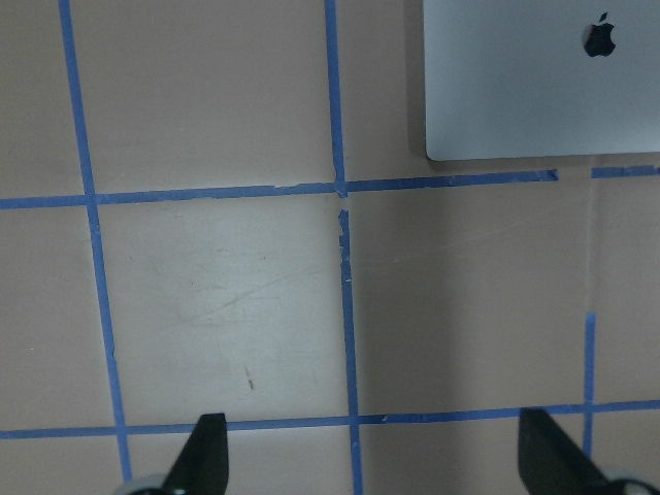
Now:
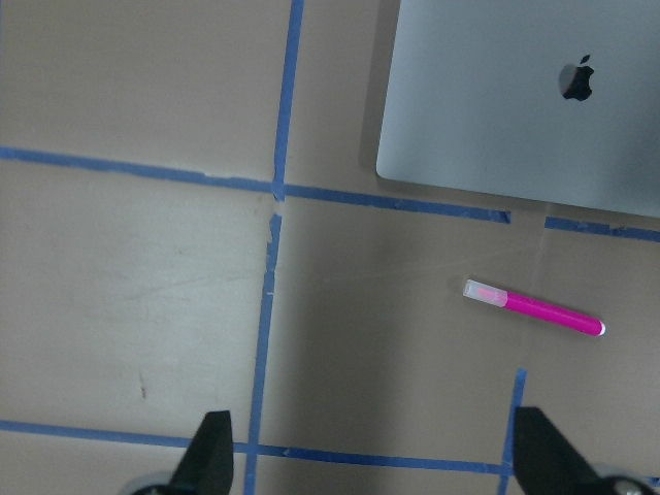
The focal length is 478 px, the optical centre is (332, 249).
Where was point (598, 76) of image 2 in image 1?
[619, 30]
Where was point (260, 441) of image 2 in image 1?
[359, 413]
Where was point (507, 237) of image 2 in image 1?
[557, 194]
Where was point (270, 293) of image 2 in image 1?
[348, 280]
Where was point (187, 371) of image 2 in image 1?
[286, 361]
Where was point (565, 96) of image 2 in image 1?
[591, 55]
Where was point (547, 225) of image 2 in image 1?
[593, 176]
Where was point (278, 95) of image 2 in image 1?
[328, 103]
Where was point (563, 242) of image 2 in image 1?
[611, 189]
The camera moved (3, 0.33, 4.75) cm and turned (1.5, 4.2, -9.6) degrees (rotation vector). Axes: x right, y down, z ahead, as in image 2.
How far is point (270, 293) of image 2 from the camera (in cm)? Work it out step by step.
Match in image 1: (348, 280)
Lens distortion: small
With the camera's turn undone = (348, 280) rotated by (-1.5, -4.2, 9.6) degrees = (307, 292)
Disparity in x = 307 - 270 = 37 px
Pixels from centre = 307 - 332 = -25 px
Depth = (focal length × move right - pixels from centre × move ahead) / disparity = (478 × 3 - (-25) × 4.75) / 37 = (1434 - (-118.75)) / 37 = 1552.75 / 37 = 42.0 cm
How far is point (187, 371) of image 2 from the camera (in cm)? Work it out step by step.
Match in image 1: (286, 361)
Lens distortion: small
With the camera's turn undone = (286, 361) rotated by (-1.5, -4.2, 9.6) degrees = (231, 363)
Disparity in x = 231 - 187 = 44 px
Pixels from centre = 231 - 332 = -101 px
Depth = (focal length × move right - pixels from centre × move ahead) / disparity = (478 × 3 - (-101) × 4.75) / 44 = (1434 - (-479.75)) / 44 = 1913.75 / 44 = 43.5 cm
